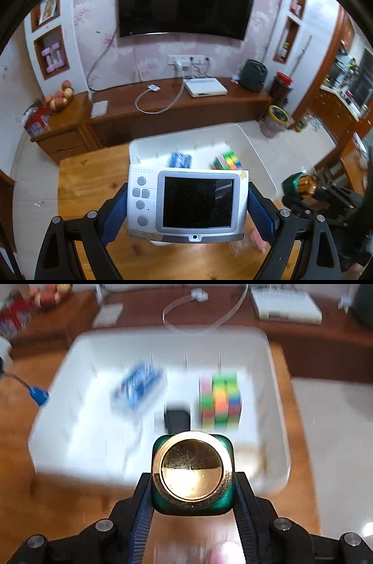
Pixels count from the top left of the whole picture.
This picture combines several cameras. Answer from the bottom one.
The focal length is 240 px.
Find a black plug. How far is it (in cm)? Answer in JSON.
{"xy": [176, 419], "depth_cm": 32.6}
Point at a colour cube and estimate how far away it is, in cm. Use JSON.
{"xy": [220, 393], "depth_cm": 31.1}
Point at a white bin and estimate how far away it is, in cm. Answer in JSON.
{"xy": [73, 446], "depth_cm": 33.4}
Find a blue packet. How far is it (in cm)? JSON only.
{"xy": [137, 384], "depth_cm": 35.3}
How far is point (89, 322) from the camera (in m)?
1.043
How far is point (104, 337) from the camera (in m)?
0.356
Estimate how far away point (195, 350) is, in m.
0.372
